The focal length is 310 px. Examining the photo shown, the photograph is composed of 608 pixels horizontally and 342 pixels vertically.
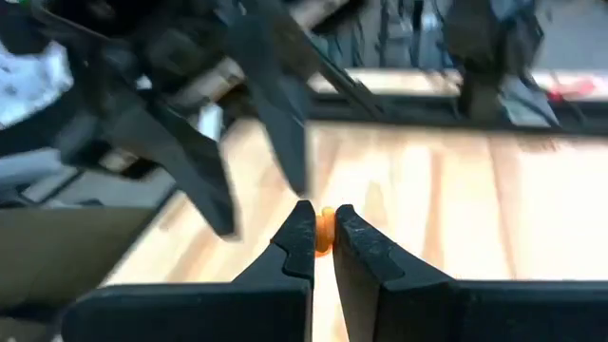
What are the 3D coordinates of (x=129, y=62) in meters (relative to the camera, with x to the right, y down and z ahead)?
(-0.082, -0.051, 0.146)

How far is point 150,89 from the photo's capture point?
0.157 m

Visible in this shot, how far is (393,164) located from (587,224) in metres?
0.194

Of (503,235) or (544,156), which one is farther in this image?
(544,156)

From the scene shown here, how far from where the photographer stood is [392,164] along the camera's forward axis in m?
0.393

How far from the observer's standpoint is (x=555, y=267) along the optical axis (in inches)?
10.30

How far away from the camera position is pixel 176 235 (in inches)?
13.77

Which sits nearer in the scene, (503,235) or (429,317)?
(429,317)

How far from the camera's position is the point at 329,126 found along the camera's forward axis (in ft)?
1.574

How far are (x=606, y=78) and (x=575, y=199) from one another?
11.56 inches

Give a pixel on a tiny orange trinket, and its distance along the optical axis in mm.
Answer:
(324, 231), 99 mm

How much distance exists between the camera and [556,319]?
36mm

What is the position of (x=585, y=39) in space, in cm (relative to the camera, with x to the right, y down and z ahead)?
(220.7, -101.5, 237.9)

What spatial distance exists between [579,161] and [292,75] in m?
0.382

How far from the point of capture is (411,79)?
1.835 ft

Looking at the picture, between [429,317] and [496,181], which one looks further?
[496,181]

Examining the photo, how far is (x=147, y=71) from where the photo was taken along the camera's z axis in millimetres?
153

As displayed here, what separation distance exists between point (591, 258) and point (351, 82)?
32.8cm
